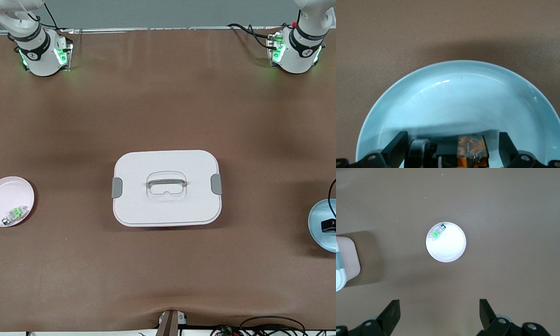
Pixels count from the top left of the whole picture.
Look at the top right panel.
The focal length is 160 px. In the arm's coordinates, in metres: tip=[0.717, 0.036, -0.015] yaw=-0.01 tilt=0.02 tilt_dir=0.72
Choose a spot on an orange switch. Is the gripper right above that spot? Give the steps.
Orange switch: pixel (472, 148)
Going straight down, the gripper lands at: (453, 140)
Offset right in the image ≈ 0.017 m
Offset up in the image ≈ 0.010 m (as if seen from straight overhead; perspective puts the point's pixel below the landing spot)
Image right, in the arm's axes = (cos(yaw), sin(yaw)) = (cos(-0.01), sin(-0.01)) = (1.000, -0.010)
Image up, in the arm's axes = (-sin(yaw), cos(yaw)) = (0.010, 1.000)
Move = offset right * image right + offset up * image up = 0.017 * (1.000, -0.010) + 0.010 * (0.010, 1.000) = (0.017, 0.010) m
Target = tip + move = (0.717, 0.036) + (0.017, 0.010) = (0.734, 0.046) m
Distance to move = sqrt(0.017^2 + 0.010^2) = 0.01972 m
Lined up (within 0.02 m)? 0.01972 < 0.02, so yes
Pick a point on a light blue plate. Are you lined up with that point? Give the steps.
Light blue plate: pixel (466, 88)
Going straight down, the gripper lands at: (453, 140)
Offset right in the image ≈ 0.013 m
Offset up in the image ≈ 0.058 m
Image right, in the arm's axes = (cos(yaw), sin(yaw)) = (cos(-0.01), sin(-0.01)) = (1.000, -0.010)
Image up, in the arm's axes = (-sin(yaw), cos(yaw)) = (0.010, 1.000)
Move = offset right * image right + offset up * image up = 0.013 * (1.000, -0.010) + 0.058 * (0.010, 1.000) = (0.014, 0.058) m
Target = tip + move = (0.717, 0.036) + (0.014, 0.058) = (0.731, 0.094) m
Distance to move = sqrt(0.014^2 + 0.058^2) = 0.060 m
Lined up (within 0.02 m)? 0.060 >= 0.02, so no
